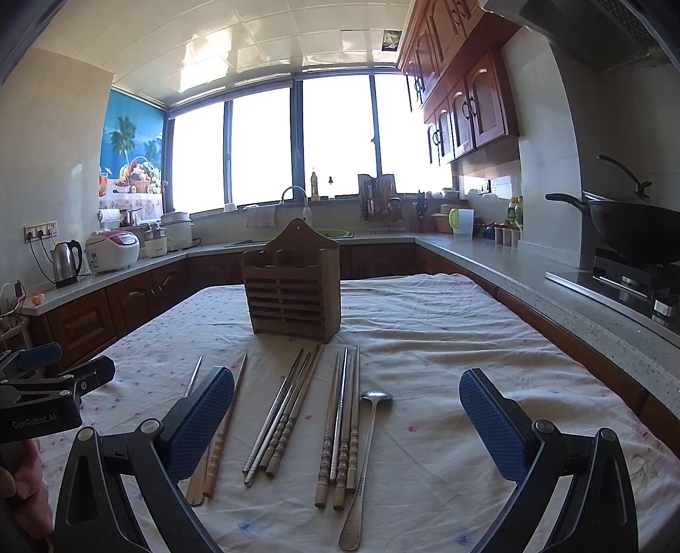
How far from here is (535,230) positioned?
772 millimetres

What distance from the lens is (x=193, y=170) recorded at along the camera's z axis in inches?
84.69

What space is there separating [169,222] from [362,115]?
5.816 feet

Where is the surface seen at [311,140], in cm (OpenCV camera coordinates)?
(-24.0, -114.4, 206.7)

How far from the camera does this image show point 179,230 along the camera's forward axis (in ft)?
5.86

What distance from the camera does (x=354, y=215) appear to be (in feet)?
6.45

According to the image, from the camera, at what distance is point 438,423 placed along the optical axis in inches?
8.21

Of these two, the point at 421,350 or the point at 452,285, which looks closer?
the point at 421,350

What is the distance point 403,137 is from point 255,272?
82.05 inches

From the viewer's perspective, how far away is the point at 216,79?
178.6cm

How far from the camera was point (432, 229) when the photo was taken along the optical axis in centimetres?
185.0

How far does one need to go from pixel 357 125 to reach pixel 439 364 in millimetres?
2194

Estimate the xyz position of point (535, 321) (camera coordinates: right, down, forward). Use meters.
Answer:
(0.344, 0.076, 0.381)

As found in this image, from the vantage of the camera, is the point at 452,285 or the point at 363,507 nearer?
the point at 363,507

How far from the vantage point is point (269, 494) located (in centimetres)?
14.3

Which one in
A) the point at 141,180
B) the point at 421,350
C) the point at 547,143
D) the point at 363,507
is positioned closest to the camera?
the point at 363,507

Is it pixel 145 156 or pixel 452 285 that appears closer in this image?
pixel 452 285

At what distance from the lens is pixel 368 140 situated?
203.9 centimetres

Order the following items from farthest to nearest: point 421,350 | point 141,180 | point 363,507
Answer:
point 141,180 → point 421,350 → point 363,507

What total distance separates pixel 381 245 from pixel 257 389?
1273 mm

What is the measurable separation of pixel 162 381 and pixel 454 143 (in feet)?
5.38

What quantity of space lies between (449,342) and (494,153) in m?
1.20

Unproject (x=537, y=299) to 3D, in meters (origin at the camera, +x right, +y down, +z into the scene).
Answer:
(0.343, 0.036, 0.380)
